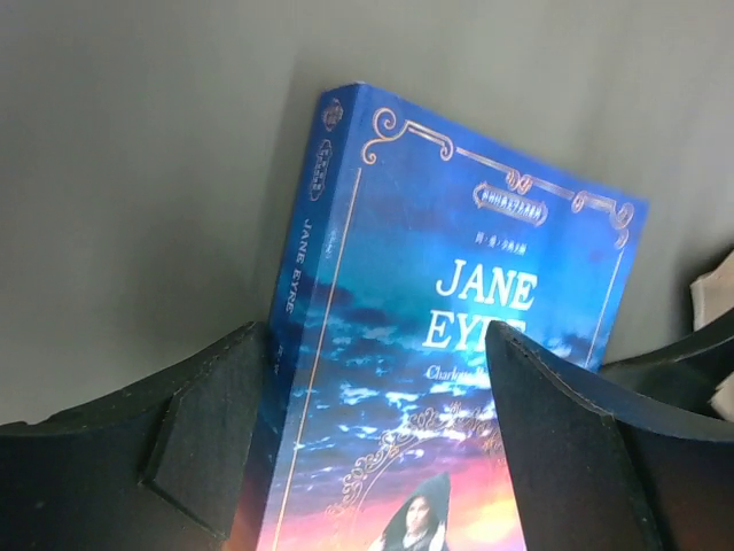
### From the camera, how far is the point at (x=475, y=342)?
6.5 inches

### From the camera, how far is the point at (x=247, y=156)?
5.4 inches

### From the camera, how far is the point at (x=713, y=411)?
8.8 inches

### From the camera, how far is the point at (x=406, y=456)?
6.4 inches

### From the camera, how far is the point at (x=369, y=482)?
6.1 inches

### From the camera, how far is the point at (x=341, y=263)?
5.2 inches

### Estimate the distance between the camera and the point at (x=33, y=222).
4.4 inches

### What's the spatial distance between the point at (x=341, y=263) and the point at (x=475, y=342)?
2.5 inches

